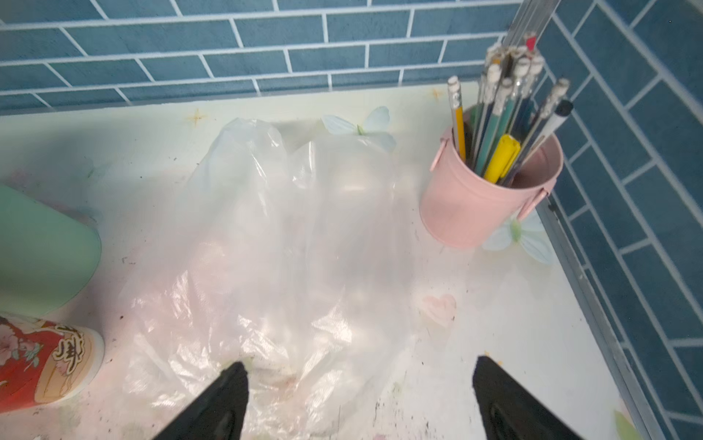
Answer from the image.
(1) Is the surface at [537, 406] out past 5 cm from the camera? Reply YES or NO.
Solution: YES
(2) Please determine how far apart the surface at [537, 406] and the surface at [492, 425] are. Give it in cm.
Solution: 2.0 cm
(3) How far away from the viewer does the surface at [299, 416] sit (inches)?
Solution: 9.2 in
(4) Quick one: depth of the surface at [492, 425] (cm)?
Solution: 8.2 cm
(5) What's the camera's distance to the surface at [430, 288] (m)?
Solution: 0.286 m
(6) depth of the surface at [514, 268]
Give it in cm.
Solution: 29.7 cm
